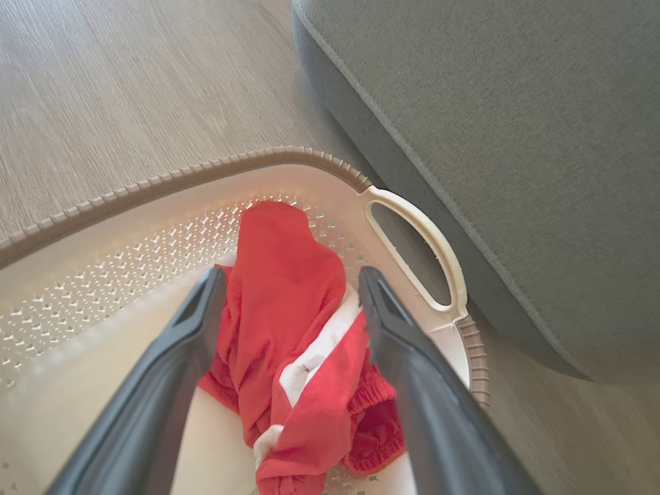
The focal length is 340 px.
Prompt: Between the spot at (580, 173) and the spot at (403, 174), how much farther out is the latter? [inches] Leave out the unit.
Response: 4.7

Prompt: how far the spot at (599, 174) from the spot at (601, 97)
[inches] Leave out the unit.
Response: 2.1

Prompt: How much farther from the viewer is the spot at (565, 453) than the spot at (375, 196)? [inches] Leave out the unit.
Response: 7.5

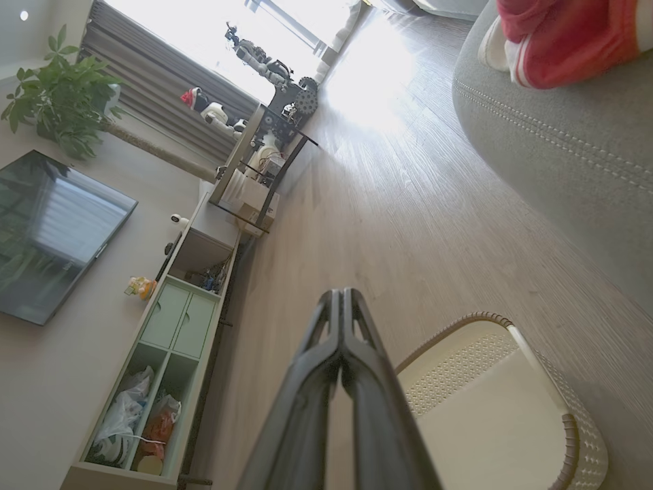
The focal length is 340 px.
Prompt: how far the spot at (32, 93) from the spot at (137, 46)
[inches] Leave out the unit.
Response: 41.5

